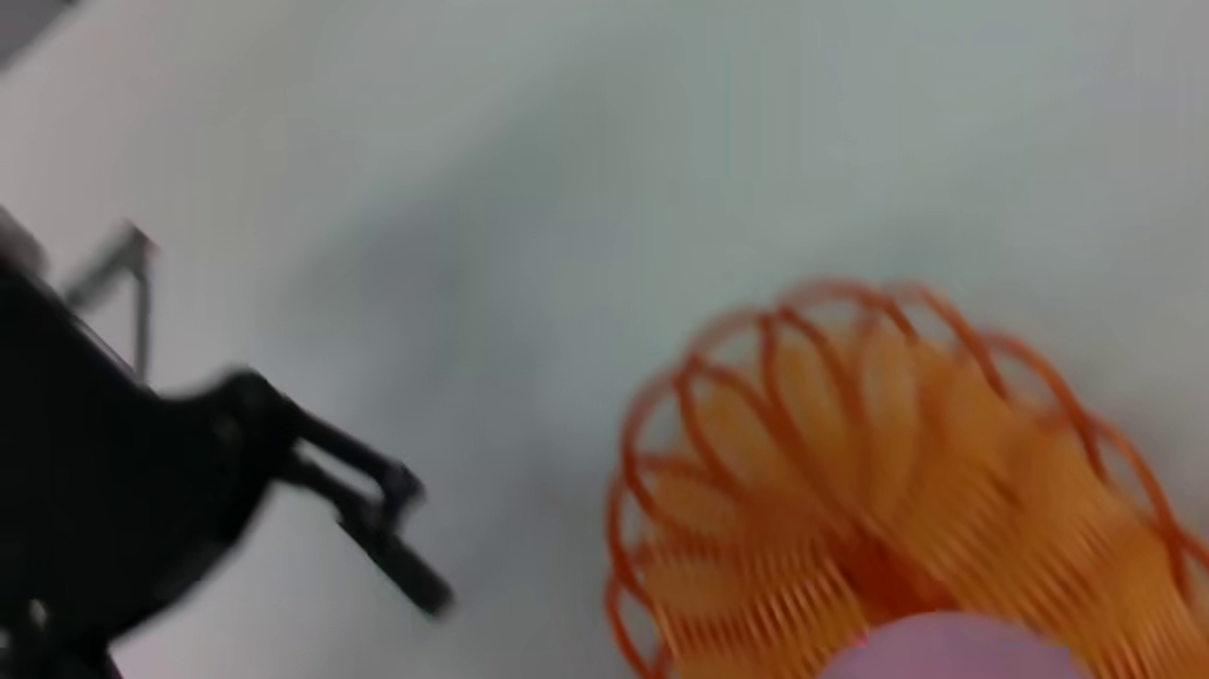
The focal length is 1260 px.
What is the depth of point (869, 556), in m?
0.331
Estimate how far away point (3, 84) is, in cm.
67.5
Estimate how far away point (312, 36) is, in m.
0.570
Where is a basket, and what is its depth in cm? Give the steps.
Location: (940, 533)
Edges: (608, 530), (1187, 530)
Apparent span = 1187 - 608 = 579 px
True span: about 14.0 cm
Distance = focal length * true span / apparent span = 1260 * 14.0 / 579 = 30.5 cm
